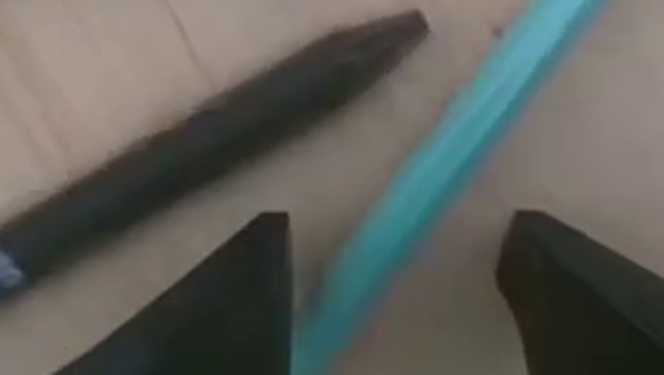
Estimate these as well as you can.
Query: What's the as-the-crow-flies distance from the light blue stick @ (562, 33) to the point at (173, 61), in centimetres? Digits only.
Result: 4.9
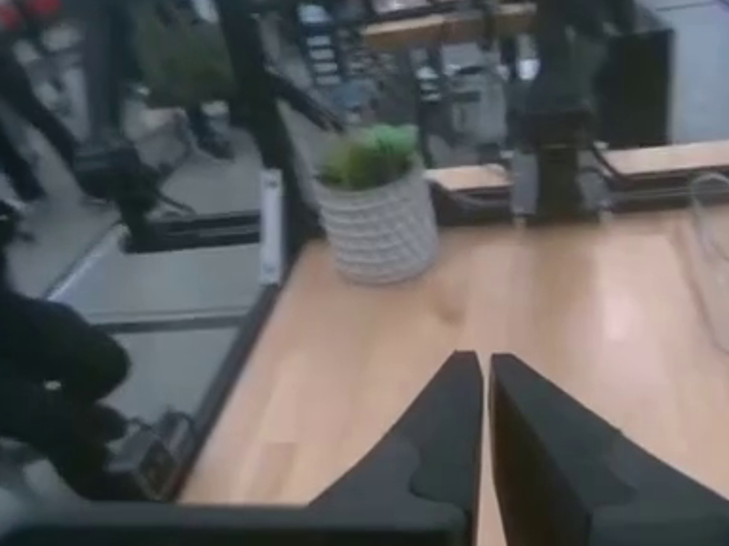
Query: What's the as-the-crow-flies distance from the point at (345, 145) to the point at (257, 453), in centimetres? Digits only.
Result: 34.1
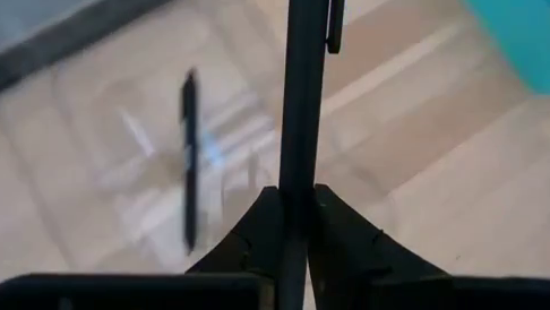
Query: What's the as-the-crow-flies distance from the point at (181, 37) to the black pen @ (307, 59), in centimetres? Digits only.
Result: 25.1
